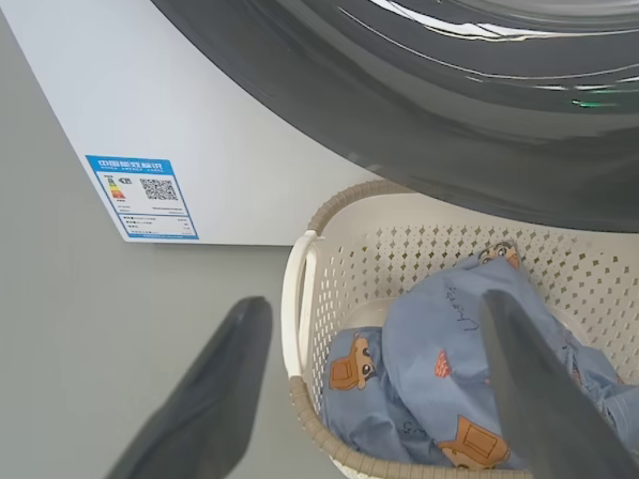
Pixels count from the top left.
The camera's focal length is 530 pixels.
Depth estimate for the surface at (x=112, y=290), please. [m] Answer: Approximately 0.507 m.
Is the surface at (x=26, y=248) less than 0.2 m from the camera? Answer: Nope.
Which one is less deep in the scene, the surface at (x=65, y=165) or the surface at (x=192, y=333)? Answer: The surface at (x=192, y=333), by the look of it.
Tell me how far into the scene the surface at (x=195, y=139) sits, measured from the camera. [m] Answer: That's 0.404 m.
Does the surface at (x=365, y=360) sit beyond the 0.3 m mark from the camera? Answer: Yep.
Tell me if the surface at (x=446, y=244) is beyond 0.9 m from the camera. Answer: Nope.
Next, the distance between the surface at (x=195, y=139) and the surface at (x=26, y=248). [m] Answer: Roughly 0.238 m in a straight line.
